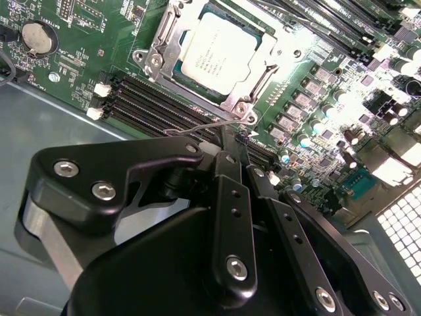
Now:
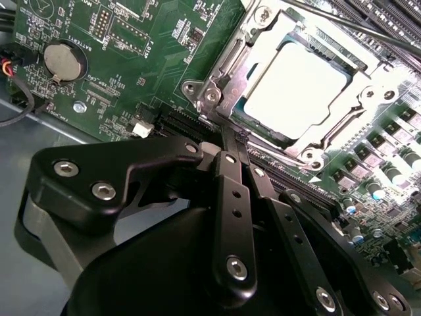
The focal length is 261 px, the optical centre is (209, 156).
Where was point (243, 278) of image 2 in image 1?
on the gripper
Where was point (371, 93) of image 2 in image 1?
[280, 51]
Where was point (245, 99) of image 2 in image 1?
[181, 61]
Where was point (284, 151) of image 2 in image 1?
[220, 106]
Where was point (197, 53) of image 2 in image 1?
[141, 26]
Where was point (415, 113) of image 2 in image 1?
[319, 67]
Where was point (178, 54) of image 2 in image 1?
[127, 28]
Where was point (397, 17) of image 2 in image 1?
out of view
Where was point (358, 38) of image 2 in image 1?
[263, 7]
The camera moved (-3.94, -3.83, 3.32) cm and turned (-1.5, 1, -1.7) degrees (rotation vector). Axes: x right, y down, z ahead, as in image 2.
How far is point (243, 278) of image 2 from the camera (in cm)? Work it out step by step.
Match in image 1: it moves with the camera, so can't triangulate
Depth ≈ 6.1 cm
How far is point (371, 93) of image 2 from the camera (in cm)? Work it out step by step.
Match in image 1: (280, 51)
Lens distortion: small
With the camera's turn undone = (280, 51) rotated by (1.5, -1, 1.7) degrees = (279, 46)
Disparity in x = 279 − 371 = -92 px
Pixels from centre = 279 − 209 = 70 px
Depth = (focal length × move right − pixels from centre × move ahead) ÷ disparity = (261 × (-3.94) − 70 × 3.32) ÷ (-92) = (-1028.34 − 232.4) ÷ (-92) = -1260.74 ÷ (-92) = 13.7 cm
